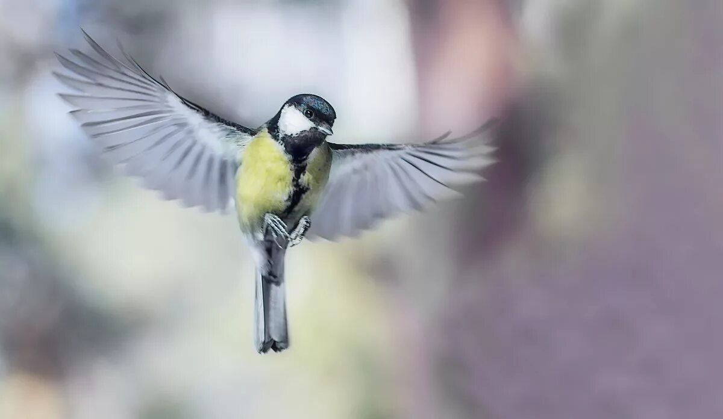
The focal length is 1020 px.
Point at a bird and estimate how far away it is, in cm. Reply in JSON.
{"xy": [259, 165], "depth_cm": 50.5}
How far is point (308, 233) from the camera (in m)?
0.521
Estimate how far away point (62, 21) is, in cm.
52.7
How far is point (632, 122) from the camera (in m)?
0.528
